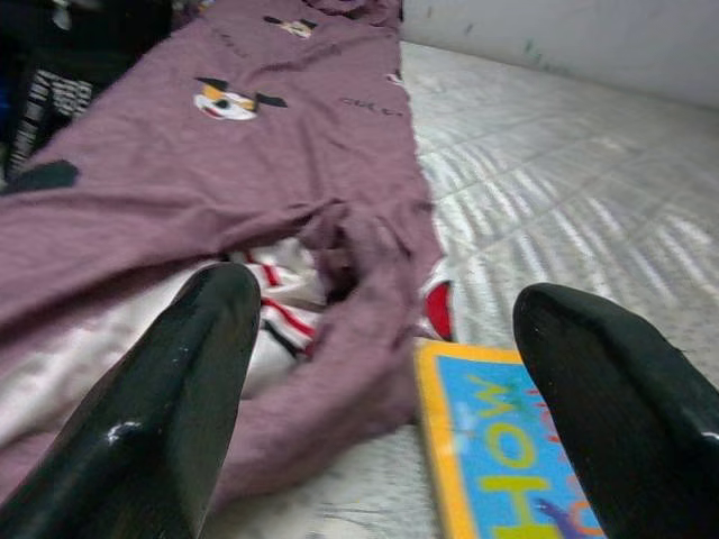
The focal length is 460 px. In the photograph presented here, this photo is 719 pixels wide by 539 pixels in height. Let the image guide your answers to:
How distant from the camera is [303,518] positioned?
23.6cm

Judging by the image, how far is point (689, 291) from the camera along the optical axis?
1.669 feet

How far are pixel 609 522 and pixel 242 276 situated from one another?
0.077m

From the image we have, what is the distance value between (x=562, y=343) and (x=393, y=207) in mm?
377

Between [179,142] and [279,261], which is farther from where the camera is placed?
[179,142]

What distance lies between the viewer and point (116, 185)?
0.383 m

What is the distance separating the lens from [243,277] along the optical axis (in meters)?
0.095

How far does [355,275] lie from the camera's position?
0.897 ft

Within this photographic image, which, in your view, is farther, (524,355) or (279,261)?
(279,261)

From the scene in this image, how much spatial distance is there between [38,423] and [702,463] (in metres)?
0.242

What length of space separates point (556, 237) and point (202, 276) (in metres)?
0.527

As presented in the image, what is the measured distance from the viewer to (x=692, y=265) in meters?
0.559

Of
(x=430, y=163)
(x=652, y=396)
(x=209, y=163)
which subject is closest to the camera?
(x=652, y=396)

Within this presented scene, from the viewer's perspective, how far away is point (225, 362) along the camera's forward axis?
0.078 meters

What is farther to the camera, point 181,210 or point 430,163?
point 430,163

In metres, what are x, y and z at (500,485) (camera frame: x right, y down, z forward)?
(0.081, 0.128, 0.267)

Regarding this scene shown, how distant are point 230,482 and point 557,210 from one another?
55.1 cm

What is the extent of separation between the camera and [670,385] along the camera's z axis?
61mm

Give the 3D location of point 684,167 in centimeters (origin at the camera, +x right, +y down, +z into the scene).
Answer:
(61.6, -19.1, 87.0)

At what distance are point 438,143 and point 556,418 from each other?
66.4cm

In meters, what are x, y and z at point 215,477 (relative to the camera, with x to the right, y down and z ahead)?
(-0.025, 0.035, 0.075)

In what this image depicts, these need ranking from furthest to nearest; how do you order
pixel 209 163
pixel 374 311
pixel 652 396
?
1. pixel 209 163
2. pixel 374 311
3. pixel 652 396

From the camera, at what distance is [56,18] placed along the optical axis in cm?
89.6
